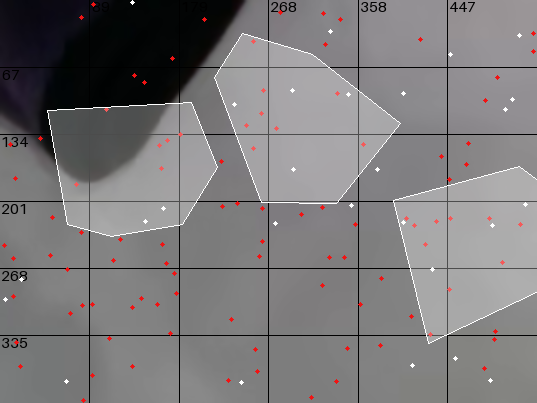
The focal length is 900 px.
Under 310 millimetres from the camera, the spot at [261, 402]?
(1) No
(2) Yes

2

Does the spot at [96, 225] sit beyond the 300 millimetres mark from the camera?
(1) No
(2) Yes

1

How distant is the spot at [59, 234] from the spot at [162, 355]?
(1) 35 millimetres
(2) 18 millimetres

1

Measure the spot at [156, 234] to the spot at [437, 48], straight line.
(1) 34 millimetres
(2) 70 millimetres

2

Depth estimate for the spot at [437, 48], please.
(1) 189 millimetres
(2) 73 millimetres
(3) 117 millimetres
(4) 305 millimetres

1

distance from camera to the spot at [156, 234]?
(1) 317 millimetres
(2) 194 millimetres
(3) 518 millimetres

2

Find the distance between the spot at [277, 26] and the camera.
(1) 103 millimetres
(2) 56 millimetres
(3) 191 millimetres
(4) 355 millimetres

3

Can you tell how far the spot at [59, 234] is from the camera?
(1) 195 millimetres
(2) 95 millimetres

1

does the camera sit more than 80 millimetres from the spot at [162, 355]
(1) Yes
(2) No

1

